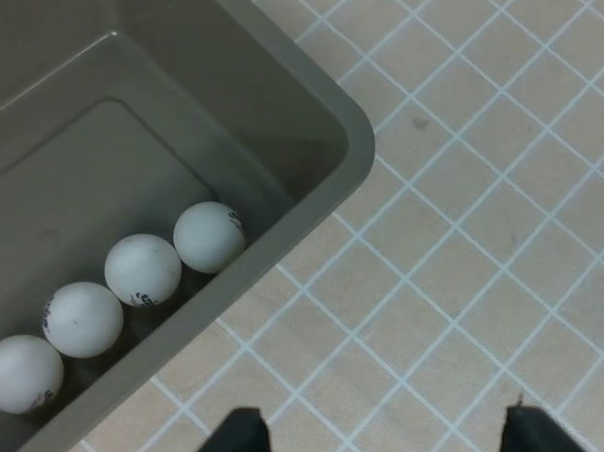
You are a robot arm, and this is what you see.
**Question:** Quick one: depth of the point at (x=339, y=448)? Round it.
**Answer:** 18 in

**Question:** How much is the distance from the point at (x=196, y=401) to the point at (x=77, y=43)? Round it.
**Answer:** 9 in

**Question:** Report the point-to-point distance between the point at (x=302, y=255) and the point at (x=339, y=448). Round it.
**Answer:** 5 in

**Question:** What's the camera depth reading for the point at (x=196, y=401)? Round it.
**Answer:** 18 in

